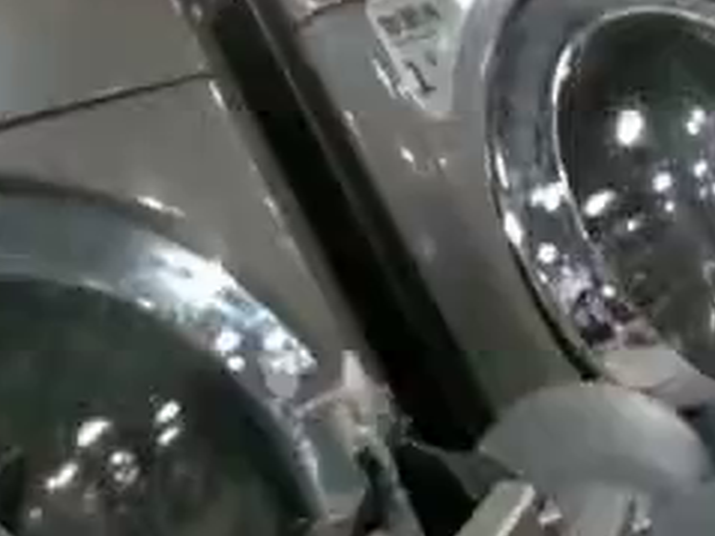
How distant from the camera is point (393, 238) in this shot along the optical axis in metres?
0.84

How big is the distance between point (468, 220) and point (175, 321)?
0.32m

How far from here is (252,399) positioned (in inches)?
25.76

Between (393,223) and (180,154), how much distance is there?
193 millimetres

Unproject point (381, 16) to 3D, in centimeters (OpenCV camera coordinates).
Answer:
(1.8, -22.0, 87.7)

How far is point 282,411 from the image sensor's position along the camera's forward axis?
2.168 ft

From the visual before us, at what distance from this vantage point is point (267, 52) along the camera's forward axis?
0.86 meters

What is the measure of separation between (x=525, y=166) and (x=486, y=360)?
0.595ft

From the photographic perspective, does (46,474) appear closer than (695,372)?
Yes

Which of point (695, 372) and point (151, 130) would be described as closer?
point (151, 130)

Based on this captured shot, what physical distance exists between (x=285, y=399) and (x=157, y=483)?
0.10m

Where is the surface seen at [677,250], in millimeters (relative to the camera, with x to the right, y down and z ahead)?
(325, -20, 1111)

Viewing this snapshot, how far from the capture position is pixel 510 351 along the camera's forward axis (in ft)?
2.79

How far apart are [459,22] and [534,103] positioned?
0.10 m

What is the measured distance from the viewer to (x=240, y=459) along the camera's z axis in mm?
655

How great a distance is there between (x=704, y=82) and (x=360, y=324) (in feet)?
1.76

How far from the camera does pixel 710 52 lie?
3.776 feet

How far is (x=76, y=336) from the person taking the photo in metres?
0.62

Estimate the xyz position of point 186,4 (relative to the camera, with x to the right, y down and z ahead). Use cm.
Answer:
(-14.4, -22.2, 81.5)

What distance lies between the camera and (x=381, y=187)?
0.84m
